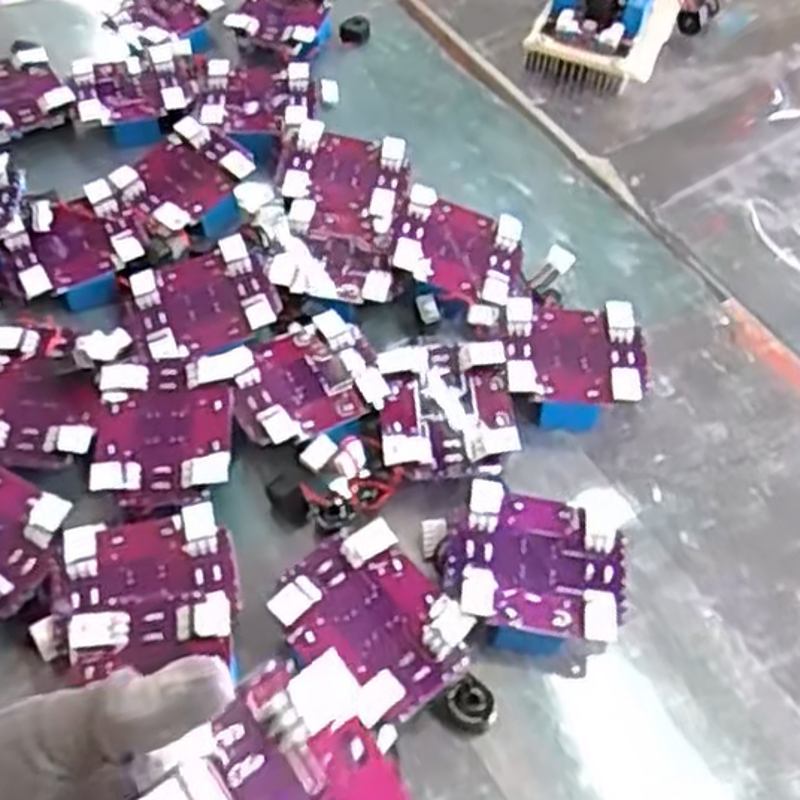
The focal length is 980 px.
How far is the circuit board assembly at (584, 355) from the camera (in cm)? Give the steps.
Edges: (505, 365), (648, 365)
Physical size: about 9.6 cm
Size in the image = 648 - 505 = 143 px
Distance from the camera = focal length * physical size / size in the image = 980 * 9.6 / 143 = 65.8 cm
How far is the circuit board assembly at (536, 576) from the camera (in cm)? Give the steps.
Edges: (422, 551), (625, 551)
Physical size: about 11.8 cm
Size in the image = 625 - 422 = 203 px
Distance from the camera = focal length * physical size / size in the image = 980 * 11.8 / 203 = 57.0 cm
